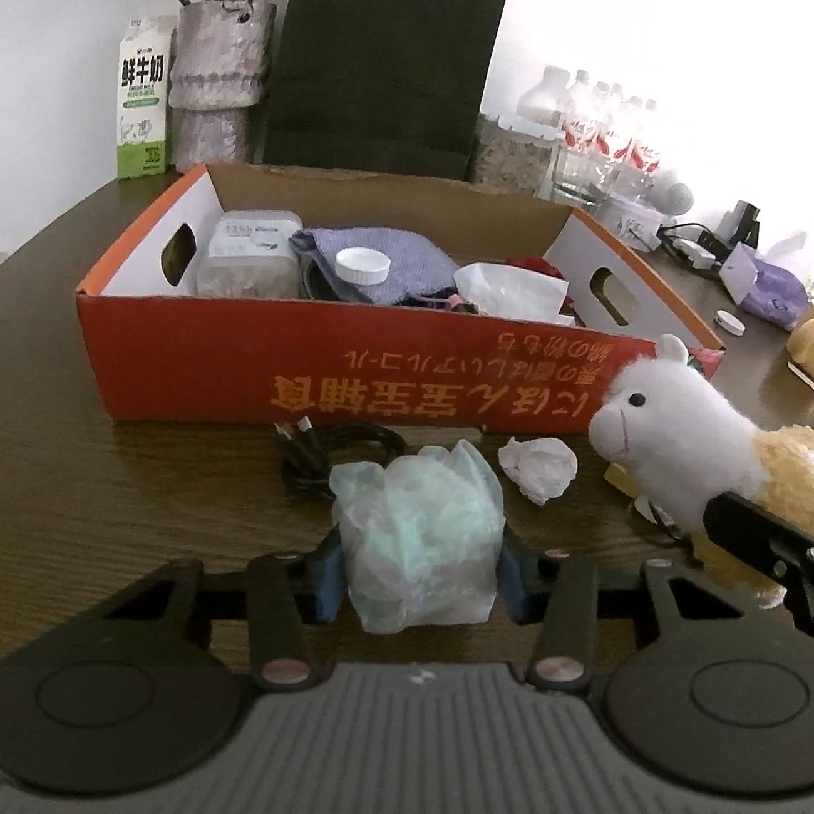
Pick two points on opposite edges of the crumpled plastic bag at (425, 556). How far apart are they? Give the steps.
True size ≈ 5.3 cm
Edges: (409, 455), (436, 625)
Size in the image = sqrt((436 - 409)^2 + (625 - 455)^2) = 172 px
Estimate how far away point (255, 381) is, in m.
0.193
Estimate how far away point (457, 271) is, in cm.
27.4
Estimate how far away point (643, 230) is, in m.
0.573
